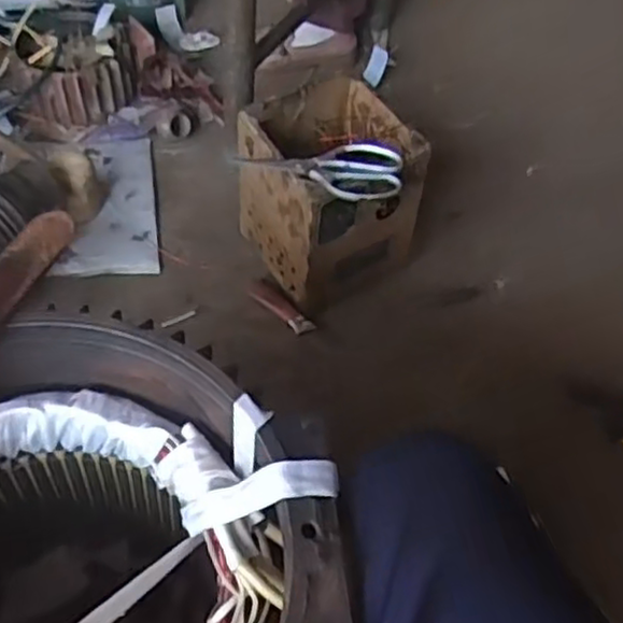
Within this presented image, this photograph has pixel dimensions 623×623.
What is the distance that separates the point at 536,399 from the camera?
3.440 ft

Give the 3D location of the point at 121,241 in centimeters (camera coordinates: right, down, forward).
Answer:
(-29.1, -10.7, 114.6)

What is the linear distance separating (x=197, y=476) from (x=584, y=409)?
0.680 metres

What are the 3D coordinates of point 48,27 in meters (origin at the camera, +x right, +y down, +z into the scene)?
(-0.445, -0.480, 1.286)

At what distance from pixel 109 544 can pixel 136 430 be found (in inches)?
11.64

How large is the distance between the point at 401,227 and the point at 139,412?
579 millimetres

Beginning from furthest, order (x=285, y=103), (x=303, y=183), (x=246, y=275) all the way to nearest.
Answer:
(x=246, y=275) → (x=285, y=103) → (x=303, y=183)

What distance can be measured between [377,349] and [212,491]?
1.906ft

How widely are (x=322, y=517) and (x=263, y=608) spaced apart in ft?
0.280

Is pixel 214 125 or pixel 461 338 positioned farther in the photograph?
pixel 214 125

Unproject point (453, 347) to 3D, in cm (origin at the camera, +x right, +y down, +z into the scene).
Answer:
(20.3, 5.1, 108.2)

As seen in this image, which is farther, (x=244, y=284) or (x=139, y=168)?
(x=139, y=168)

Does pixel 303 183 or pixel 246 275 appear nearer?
pixel 303 183

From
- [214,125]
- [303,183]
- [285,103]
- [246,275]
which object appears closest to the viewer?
[303,183]

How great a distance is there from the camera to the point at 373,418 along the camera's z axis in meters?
1.069

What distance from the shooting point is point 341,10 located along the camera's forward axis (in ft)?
4.404

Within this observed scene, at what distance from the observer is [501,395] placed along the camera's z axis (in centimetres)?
105.7

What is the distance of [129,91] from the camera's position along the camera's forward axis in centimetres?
129.7

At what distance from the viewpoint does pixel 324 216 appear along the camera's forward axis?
3.052 ft

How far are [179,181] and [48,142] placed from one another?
0.795 feet

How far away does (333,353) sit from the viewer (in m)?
1.079

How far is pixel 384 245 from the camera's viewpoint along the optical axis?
106.1 cm

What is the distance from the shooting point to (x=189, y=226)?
1.193 meters
